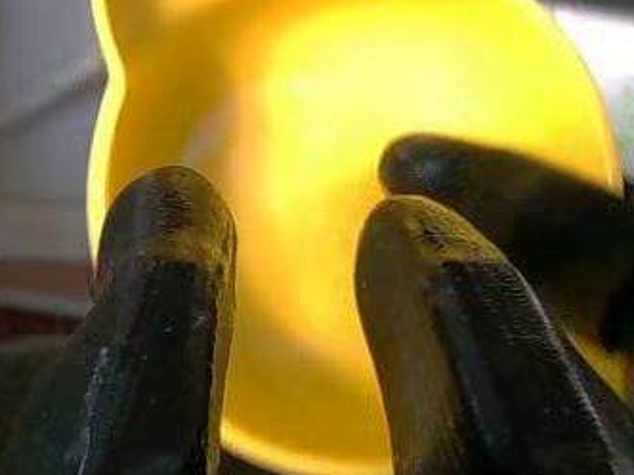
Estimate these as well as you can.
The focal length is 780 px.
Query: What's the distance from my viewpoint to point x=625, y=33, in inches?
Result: ~23.6 inches.
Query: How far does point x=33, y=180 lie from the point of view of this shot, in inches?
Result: ~18.2 inches.
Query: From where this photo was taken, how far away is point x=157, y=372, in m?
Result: ~0.061 meters.
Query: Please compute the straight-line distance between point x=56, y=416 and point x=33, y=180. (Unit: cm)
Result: ~43.5 centimeters.
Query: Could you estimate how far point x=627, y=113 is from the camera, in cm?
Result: ~60.0 centimeters.
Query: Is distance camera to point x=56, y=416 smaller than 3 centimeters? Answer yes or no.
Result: No.
